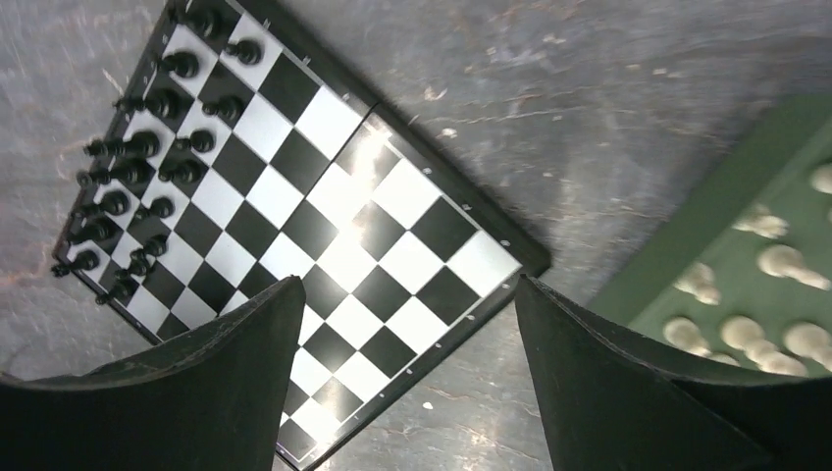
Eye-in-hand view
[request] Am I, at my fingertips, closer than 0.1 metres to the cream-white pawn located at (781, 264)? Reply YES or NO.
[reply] NO
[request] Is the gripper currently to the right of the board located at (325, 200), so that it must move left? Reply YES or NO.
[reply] YES
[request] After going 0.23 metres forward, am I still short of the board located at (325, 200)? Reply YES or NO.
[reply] NO
